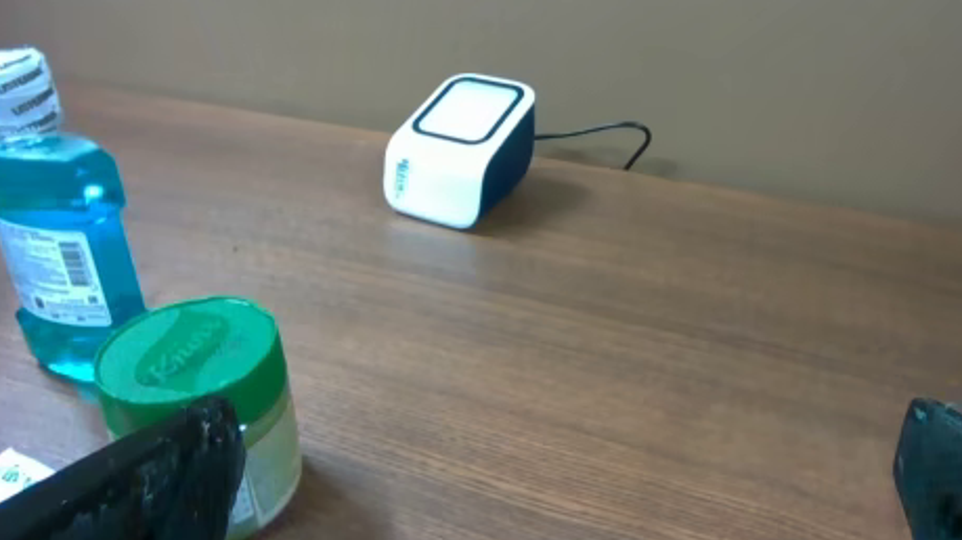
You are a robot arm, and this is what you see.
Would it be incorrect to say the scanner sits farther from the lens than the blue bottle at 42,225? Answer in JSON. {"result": "no"}
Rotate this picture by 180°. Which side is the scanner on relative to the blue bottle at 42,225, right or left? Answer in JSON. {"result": "left"}
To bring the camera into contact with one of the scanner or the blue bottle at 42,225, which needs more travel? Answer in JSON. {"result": "the scanner"}
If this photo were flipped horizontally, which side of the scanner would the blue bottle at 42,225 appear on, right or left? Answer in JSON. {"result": "right"}
